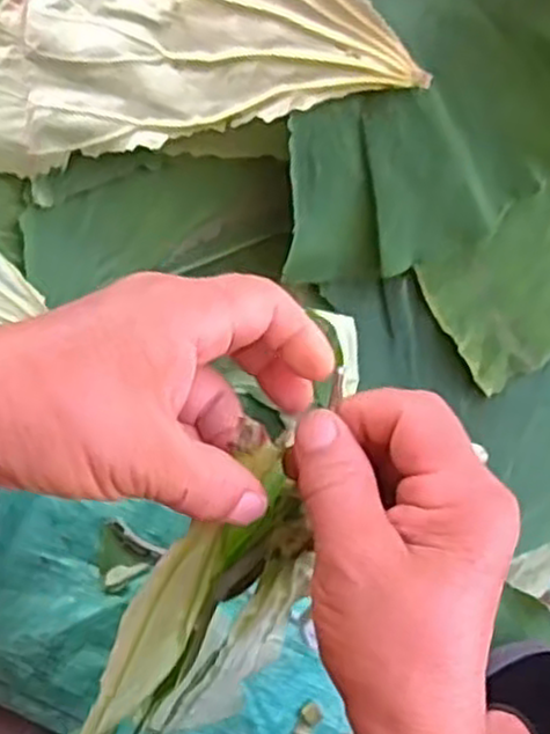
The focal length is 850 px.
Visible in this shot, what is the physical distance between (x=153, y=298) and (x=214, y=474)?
2.25 inches

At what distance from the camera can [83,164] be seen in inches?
30.04

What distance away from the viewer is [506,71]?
0.65 meters

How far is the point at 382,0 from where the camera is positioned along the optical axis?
66.5cm

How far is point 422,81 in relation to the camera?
0.64 metres

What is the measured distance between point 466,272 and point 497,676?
1.100ft

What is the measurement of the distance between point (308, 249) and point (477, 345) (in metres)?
0.16

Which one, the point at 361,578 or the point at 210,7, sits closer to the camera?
the point at 361,578

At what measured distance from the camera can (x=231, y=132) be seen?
74.0 centimetres

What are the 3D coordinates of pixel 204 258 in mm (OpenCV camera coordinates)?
(-64, -93, 771)

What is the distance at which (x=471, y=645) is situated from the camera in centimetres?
24.6

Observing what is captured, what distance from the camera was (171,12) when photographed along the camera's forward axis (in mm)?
731

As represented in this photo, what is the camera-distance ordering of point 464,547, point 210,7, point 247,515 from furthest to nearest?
point 210,7, point 247,515, point 464,547

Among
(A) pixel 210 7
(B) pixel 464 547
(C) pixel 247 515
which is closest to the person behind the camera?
(B) pixel 464 547

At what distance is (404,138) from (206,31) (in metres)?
0.18

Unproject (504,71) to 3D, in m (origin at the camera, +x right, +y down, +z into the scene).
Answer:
(0.163, -0.209, 0.654)

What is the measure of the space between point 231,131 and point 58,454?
1.803ft

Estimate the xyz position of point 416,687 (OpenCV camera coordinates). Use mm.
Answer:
(41, 94, 243)

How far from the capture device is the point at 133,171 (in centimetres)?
76.3

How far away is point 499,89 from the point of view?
0.66 m

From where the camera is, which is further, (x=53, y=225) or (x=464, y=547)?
(x=53, y=225)

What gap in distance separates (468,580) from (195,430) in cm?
11.1

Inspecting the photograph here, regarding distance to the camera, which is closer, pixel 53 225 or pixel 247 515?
pixel 247 515
